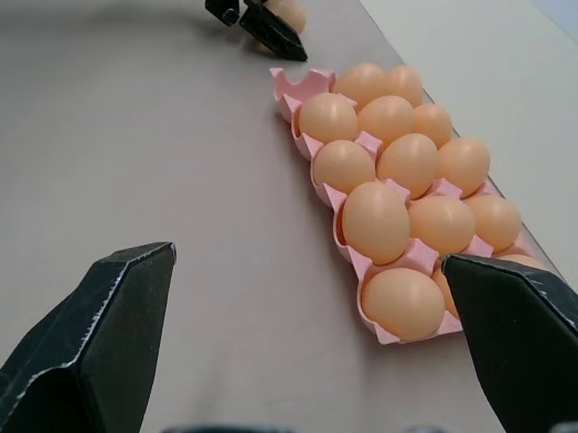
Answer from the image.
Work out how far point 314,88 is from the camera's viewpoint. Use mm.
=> About 362 mm.
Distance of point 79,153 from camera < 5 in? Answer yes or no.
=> No.
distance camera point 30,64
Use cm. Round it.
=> About 32 cm.
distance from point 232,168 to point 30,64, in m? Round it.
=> About 0.17 m.
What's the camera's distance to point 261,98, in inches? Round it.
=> About 15 in.
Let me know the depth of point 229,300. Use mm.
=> About 237 mm.
